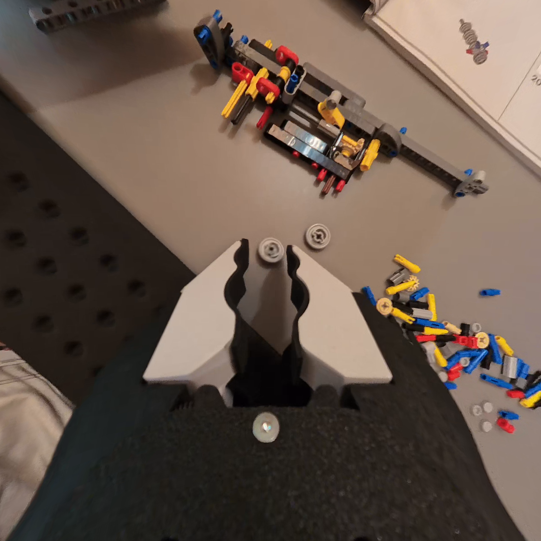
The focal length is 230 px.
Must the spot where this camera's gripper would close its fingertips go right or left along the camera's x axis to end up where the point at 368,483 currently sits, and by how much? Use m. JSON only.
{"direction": "right", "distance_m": 0.019}

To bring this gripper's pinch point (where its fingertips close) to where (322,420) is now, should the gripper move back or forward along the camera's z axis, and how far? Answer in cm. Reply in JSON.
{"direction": "back", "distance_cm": 10.2}

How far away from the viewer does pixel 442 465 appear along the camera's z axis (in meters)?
0.047

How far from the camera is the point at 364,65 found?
7.15 inches

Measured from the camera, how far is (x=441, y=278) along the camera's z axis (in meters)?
0.183

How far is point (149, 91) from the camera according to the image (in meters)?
0.159

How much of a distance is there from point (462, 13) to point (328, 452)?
325 millimetres

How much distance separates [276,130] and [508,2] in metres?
0.243

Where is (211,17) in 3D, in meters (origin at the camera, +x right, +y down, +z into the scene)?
(-0.036, -0.155, 0.139)

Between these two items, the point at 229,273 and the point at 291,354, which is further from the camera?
the point at 291,354

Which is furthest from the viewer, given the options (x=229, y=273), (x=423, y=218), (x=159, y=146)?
(x=423, y=218)

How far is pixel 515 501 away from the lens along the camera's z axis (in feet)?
0.597

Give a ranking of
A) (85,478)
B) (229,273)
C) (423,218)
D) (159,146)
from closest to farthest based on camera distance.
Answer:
(85,478) < (229,273) < (159,146) < (423,218)

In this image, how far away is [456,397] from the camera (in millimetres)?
180

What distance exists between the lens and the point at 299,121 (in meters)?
0.172

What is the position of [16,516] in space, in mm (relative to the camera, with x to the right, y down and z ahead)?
(-151, 147, 135)

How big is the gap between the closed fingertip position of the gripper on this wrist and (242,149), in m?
0.077

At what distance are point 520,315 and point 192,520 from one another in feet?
0.886

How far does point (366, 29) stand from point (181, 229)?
8.59 inches

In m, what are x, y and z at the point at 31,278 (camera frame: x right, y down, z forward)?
(-0.133, 0.004, 0.126)

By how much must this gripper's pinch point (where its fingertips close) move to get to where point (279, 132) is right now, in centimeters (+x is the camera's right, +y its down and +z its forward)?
(0.7, -8.3, 0.9)

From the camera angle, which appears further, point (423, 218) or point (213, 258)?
point (423, 218)

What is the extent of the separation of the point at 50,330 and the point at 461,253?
289mm

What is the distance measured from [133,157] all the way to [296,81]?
0.117 m

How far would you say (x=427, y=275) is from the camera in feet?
0.595

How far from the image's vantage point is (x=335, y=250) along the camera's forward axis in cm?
17.3

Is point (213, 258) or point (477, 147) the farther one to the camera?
point (477, 147)
